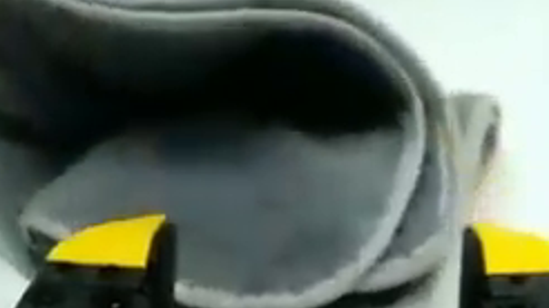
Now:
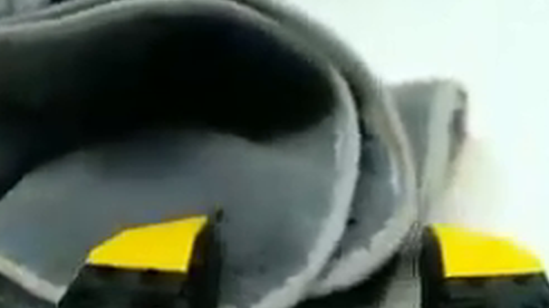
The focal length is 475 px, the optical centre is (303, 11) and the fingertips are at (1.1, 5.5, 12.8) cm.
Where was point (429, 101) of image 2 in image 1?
[468, 112]
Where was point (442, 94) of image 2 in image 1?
[479, 108]
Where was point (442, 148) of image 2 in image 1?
[475, 157]
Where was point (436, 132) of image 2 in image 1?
[470, 142]
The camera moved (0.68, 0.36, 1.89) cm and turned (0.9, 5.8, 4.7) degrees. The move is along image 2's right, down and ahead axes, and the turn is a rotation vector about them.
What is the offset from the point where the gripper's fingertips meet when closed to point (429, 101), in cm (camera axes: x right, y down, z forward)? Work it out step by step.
In image 1: (468, 112)
Lens distortion: too large to triangulate
Depth by eye ≈ 16.9 cm
Right of the camera ≈ 4.7 cm
Down from the camera ≈ 3.3 cm
Offset = (right, down, depth) − fingertips = (4.7, 3.3, 16.9) − (1.1, 5.5, 12.8) = (3.6, -2.2, 4.1) cm
Is that point where the fingertips would close? no
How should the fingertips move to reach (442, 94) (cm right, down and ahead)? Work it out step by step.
In image 1: (479, 108)
Lens distortion: too large to triangulate
Depth by eye ≈ 17.2 cm
Right of the camera ≈ 5.3 cm
Down from the camera ≈ 3.2 cm
Offset = (right, down, depth) − fingertips = (5.3, 3.2, 17.2) − (1.1, 5.5, 12.8) = (4.2, -2.3, 4.4) cm
Is that point where the fingertips would close? no
